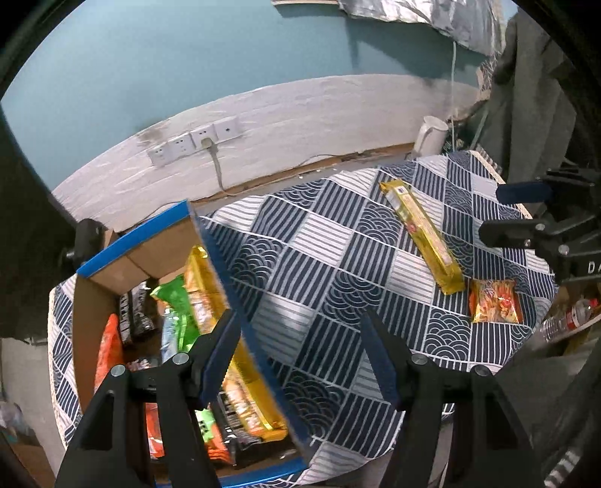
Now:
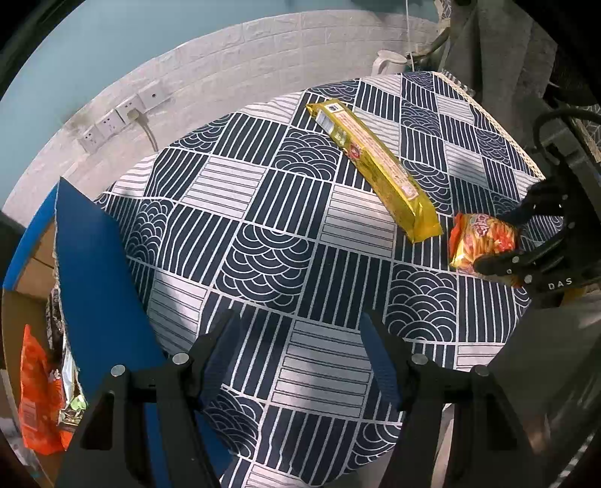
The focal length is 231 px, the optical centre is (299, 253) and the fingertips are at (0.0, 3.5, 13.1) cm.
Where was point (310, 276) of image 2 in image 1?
[380, 311]
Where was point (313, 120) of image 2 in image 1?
[383, 195]
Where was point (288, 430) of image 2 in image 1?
[359, 412]
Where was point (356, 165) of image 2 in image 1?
[412, 236]
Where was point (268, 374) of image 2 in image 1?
[352, 371]
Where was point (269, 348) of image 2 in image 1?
[353, 354]
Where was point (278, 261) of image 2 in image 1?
[361, 299]
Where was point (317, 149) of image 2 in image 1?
[386, 221]
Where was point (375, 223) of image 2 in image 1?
[421, 280]
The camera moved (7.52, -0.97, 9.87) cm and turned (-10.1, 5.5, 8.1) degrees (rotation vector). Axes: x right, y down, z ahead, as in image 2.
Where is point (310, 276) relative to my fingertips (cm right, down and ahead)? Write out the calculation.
Match in image 1: (380, 311)
Lens distortion: too large to triangulate
Estimated depth ≈ 20.0 cm
Right of the camera = (x - centre x) * depth / focal length = (310 - 299) * 20.0 / 231 = 1.0 cm
Down from the camera = (y - centre y) * depth / focal length = (276 - 253) * 20.0 / 231 = 2.0 cm
Offset = (right, down, depth) - fingertips = (1.0, 2.0, 20.0) - (0.0, 3.5, 13.1) = (1.0, -1.5, 6.9) cm
Is that point where the fingertips would close? no
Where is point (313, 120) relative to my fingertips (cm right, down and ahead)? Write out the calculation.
Match in image 1: (383, 195)
Lens distortion: too large to triangulate
Estimated depth ≈ 26.8 cm
Right of the camera ≈ 1.9 cm
Down from the camera ≈ -17.5 cm
Offset = (right, down, depth) - fingertips = (1.9, -17.5, 26.8) - (0.0, 3.5, 13.1) = (1.9, -21.0, 13.7) cm
Is that point where the fingertips would close? no
